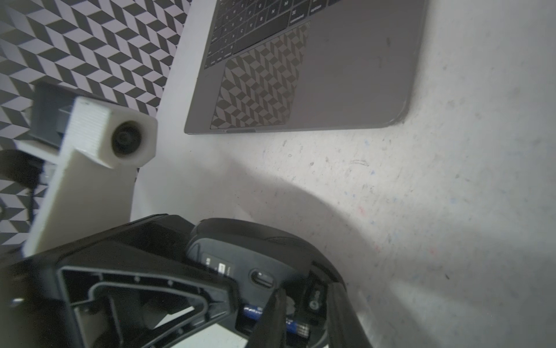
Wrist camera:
The 3D distance between the point at x=244, y=332 and the table at x=451, y=210 comes to 11.7 cm.
Going straight from the point at x=285, y=160 to the point at x=64, y=330 covers 14.7 cm.
The distance between the camera and the point at x=171, y=43 comes out to 43.5 cm.
In camera coordinates, the table at x=451, y=210 has a depth of 8.5 cm.
The distance between the camera and the point at x=64, y=257 comes out to 9.5 cm.
The image puts the point at x=244, y=332 at a depth of 10.6 cm.
